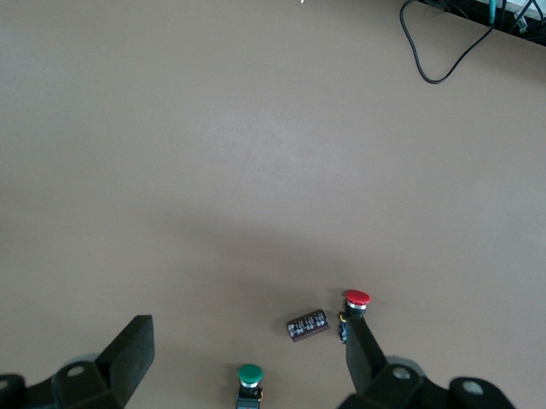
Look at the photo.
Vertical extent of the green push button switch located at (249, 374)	34 mm
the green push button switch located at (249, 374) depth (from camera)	510 mm
